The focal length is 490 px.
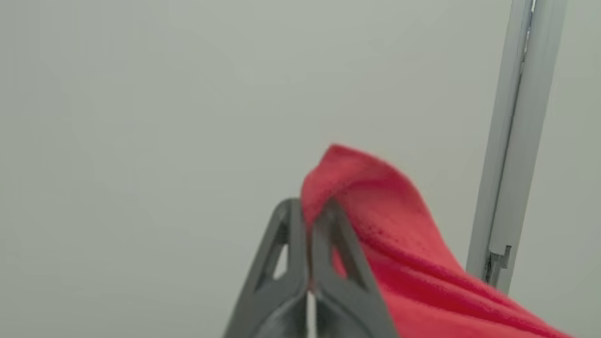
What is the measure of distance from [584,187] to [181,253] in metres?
0.581

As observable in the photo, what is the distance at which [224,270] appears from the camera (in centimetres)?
70.8

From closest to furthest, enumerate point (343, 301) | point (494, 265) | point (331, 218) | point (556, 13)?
point (343, 301) < point (331, 218) < point (556, 13) < point (494, 265)

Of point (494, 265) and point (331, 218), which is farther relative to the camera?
point (494, 265)

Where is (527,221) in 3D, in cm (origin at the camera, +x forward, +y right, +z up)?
(68.8, 32.5, -7.5)

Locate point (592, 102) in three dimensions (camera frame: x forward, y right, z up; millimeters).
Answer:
(658, 402, 91)

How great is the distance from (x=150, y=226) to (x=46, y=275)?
0.168 m

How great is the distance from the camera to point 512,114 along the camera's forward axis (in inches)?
26.63

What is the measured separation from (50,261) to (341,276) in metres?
0.725

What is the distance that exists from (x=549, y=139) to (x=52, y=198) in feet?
2.274

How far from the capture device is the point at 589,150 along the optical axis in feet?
2.198

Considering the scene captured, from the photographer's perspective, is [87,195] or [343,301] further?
[87,195]

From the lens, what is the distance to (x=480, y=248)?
710 millimetres

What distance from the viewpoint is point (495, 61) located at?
2.177ft

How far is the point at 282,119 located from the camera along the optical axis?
0.675 meters

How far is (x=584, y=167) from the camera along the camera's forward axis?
2.211 feet

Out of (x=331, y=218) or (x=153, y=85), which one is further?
(x=153, y=85)

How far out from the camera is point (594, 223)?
0.687 m

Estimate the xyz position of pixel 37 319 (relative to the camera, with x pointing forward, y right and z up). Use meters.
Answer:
(0.716, -0.382, -0.219)

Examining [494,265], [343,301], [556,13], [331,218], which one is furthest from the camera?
[494,265]

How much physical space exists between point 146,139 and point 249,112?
145mm

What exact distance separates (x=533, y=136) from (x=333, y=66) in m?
0.295

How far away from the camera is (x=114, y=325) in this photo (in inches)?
28.32
